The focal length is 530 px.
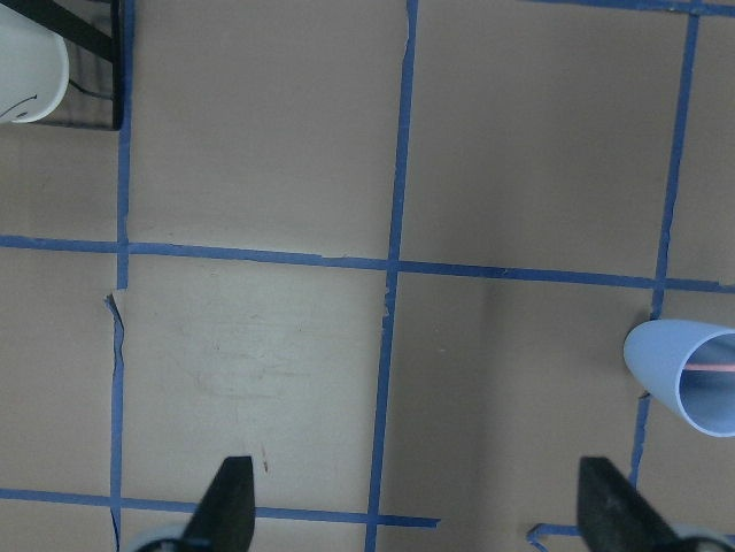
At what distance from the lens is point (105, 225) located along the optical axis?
0.471 meters

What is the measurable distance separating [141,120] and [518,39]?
13.11 inches

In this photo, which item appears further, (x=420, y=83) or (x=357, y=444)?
(x=357, y=444)

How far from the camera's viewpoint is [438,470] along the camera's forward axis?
1.625 ft

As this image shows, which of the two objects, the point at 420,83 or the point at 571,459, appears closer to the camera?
the point at 420,83

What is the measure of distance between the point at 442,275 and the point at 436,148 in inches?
4.39

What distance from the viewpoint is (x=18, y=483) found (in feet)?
1.620

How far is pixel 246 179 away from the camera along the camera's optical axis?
0.468 meters

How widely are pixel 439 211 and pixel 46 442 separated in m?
0.417

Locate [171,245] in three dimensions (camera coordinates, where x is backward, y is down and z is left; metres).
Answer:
(-0.473, -0.029, 0.176)

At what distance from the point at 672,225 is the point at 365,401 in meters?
0.317

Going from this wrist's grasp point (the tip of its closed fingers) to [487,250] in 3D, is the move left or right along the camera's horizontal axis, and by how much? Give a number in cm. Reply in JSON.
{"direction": "right", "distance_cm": 9.2}

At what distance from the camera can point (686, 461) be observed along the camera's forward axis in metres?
0.495

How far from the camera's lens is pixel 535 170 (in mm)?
469

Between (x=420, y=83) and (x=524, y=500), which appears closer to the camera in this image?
(x=420, y=83)

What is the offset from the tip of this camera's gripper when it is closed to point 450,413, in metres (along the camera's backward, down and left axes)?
(-0.330, 0.067, -0.061)

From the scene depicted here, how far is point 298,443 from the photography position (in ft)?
1.613

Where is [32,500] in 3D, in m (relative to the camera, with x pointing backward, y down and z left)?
(-0.496, 0.208, 0.316)

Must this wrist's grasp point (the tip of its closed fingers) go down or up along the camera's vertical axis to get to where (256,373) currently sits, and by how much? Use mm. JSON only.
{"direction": "down", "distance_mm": 29}

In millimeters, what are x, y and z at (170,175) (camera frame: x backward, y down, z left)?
(-467, -90, 175)

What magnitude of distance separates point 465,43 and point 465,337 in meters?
0.257

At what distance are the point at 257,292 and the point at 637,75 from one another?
1.258 ft

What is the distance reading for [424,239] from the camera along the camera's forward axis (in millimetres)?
474

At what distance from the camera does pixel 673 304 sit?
48.1cm

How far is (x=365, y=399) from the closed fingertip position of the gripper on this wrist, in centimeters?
33.3
